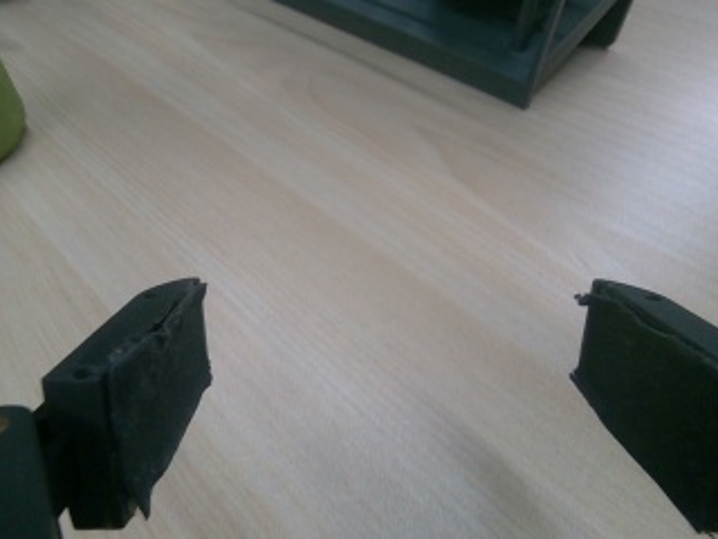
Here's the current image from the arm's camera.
In terms of distance from the camera, does the spot at (x=57, y=149) exceed the spot at (x=452, y=227)?
A. No
B. Yes
Answer: B.
Could you work out the distance between the spot at (x=656, y=407) and the spot at (x=57, y=149)?
A. 0.236 metres
B. 0.361 metres
C. 0.552 metres
Answer: A.
depth of the spot at (x=79, y=66)
A. 0.261 metres
B. 0.135 metres
Answer: A.
Is the spot at (x=173, y=337) out past 0.15 metres from the camera?
A. Yes
B. No
Answer: B.
Depth estimate for the spot at (x=550, y=144), please.
A. 0.218 metres
B. 0.109 metres
Answer: A.
quick q: the spot at (x=656, y=407) under 0.16 metres from the cam?
A. Yes
B. No
Answer: A.
Guess how far the spot at (x=124, y=441) is from the lens.
A. 0.125 metres
B. 0.493 metres
C. 0.063 metres
D. 0.248 metres
Answer: C.
What's the as-the-crow-flies distance from the spot at (x=452, y=227) to the spot at (x=79, y=66)?
A. 0.493 metres
B. 0.224 metres
C. 2.381 metres
D. 1.083 metres
Answer: B.
